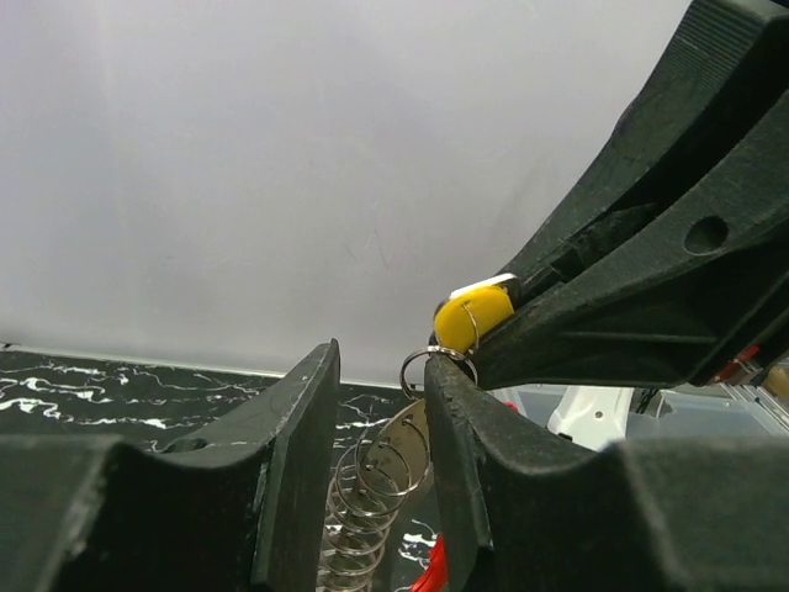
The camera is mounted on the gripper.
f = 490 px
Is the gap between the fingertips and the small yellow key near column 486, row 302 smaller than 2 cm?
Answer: No
